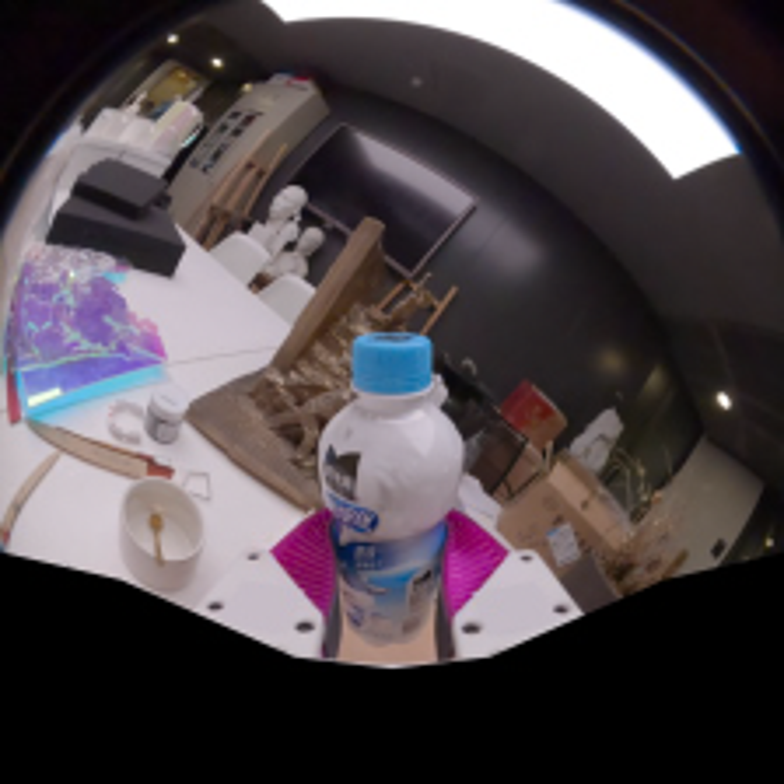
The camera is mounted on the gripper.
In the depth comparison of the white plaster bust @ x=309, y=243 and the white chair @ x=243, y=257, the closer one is the white chair.
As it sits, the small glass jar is 5.7 centimetres tall.
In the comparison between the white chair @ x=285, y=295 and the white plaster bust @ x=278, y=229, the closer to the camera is the white chair.
